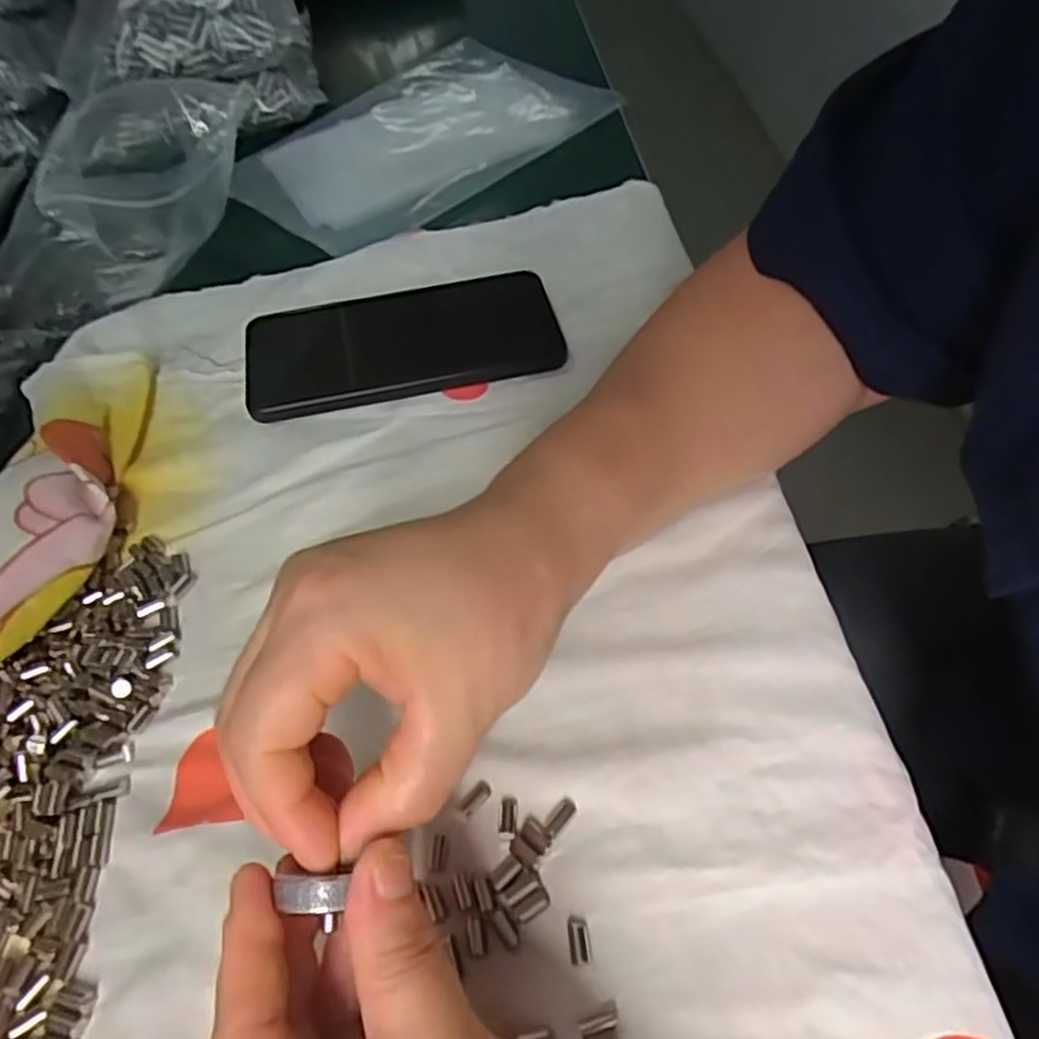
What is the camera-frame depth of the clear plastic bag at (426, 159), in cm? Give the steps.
Edges: (231, 196), (618, 97)
True span across the view ≈ 29.6 cm
Span in the image = sqrt((618 - 231)^2 + (196 - 97)^2) = 399 px
Focal length ≈ 750 px
Depth = focal length * true span / span in the image = 750 * 29.6 / 399 = 55.6 cm
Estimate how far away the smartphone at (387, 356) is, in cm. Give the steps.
Edges: (244, 375), (558, 320)
True span across the view ≈ 17.1 cm
Span in the image = sqrt((558 - 244)^2 + (375 - 320)^2) = 319 px
Depth = focal length * true span / span in the image = 750 * 17.1 / 319 = 40.2 cm
